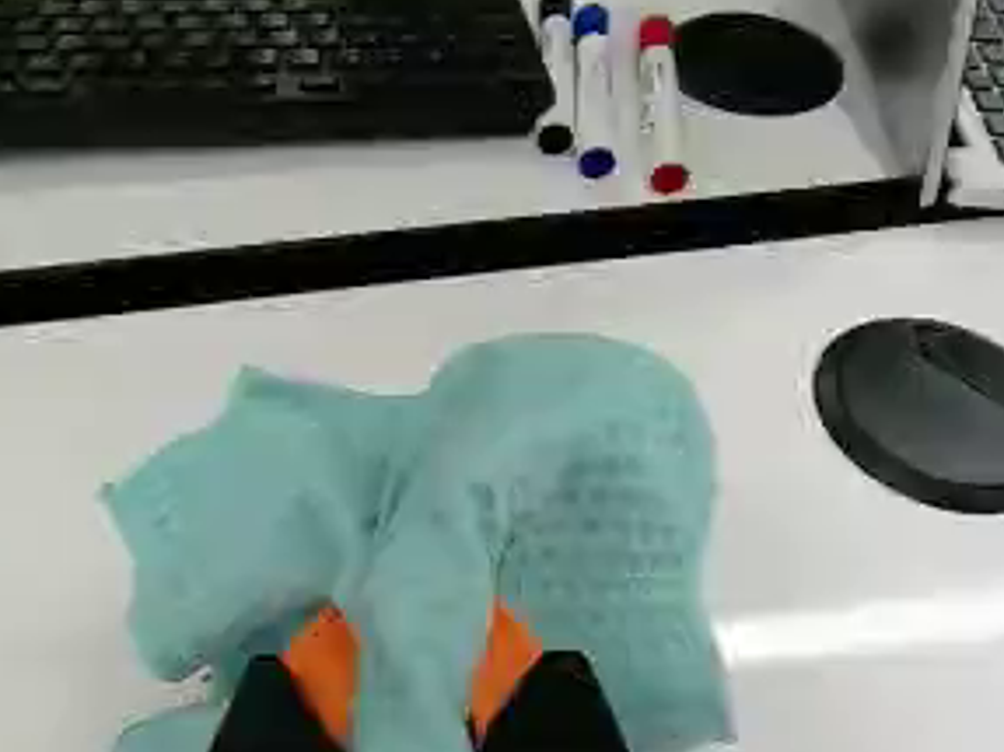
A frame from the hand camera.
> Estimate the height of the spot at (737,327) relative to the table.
Its height is 0 millimetres.
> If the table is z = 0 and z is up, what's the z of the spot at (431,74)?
It's 29 millimetres up.
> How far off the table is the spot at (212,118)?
Its height is 23 millimetres.
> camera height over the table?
The camera is at 248 millimetres.
